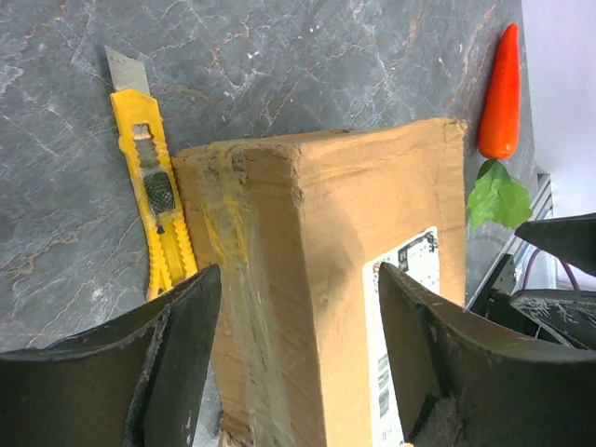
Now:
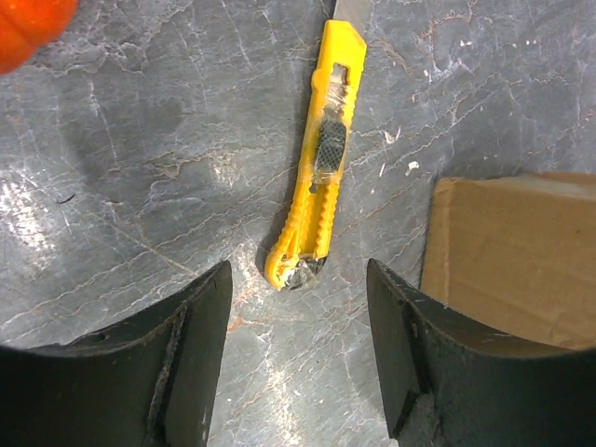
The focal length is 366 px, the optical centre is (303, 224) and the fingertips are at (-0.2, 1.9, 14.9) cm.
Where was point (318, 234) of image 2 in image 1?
[182, 261]
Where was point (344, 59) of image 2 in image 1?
[140, 118]
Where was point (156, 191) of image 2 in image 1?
[20, 289]
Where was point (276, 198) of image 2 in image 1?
[134, 248]
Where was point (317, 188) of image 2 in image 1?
[164, 228]
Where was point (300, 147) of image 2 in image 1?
[136, 202]
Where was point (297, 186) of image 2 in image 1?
[147, 233]
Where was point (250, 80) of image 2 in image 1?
[64, 168]
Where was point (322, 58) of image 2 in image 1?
[120, 126]
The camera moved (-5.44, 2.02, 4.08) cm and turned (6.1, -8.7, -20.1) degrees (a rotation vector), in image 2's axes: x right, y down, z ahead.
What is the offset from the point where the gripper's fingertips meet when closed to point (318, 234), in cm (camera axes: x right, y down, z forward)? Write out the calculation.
Same point in image 1: (182, 261)
Lens distortion: small
With the camera's turn undone = (182, 261) rotated by (-6.1, 8.7, 20.1) degrees = (227, 265)
Shift in x = 227 − 318 = -91 px
Pixels from centre = 227 − 303 = -76 px
Depth = (focal length × move right − pixels from centre × move ahead) ÷ shift = (366 × (-5.44) − (-76) × 4.08) ÷ (-91) = (-1991.04 − (-310.08)) ÷ (-91) = -1680.96 ÷ (-91) = 18.5 cm
Right of the camera = (x − centre x) × depth ÷ focal length = (318 − 303) × 18.5 ÷ 366 = 0.8 cm
Down from the camera = (y − centre y) × depth ÷ focal length = (234 − 224) × 18.5 ÷ 366 = 0.5 cm
Offset = (right, down, depth) − fingertips = (0.8, 0.5, 18.5) − (-0.2, 1.9, 14.9) = (1.0, -1.4, 3.6) cm
Between the fingers? no
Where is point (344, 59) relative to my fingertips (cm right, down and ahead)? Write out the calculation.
Same point in image 1: (140, 118)
Lens distortion: small
With the camera's turn undone = (140, 118) rotated by (-6.1, 8.7, 20.1) degrees = (241, 126)
Shift in x = 241 − 344 = -103 px
Pixels from centre = 241 − 303 = -62 px
Depth = (focal length × move right − pixels from centre × move ahead) ÷ shift = (366 × (-5.44) − (-62) × 4.08) ÷ (-103) = (-1991.04 − (-252.96)) ÷ (-103) = -1738.08 ÷ (-103) = 16.9 cm
Right of the camera = (x − centre x) × depth ÷ focal length = (344 − 303) × 16.9 ÷ 366 = 1.9 cm
Down from the camera = (y − centre y) × depth ÷ focal length = (59 − 224) × 16.9 ÷ 366 = -7.6 cm
Offset = (right, down, depth) − fingertips = (1.9, -7.6, 16.9) − (-0.2, 1.9, 14.9) = (2.1, -9.5, 2.0) cm
Between the fingers? no
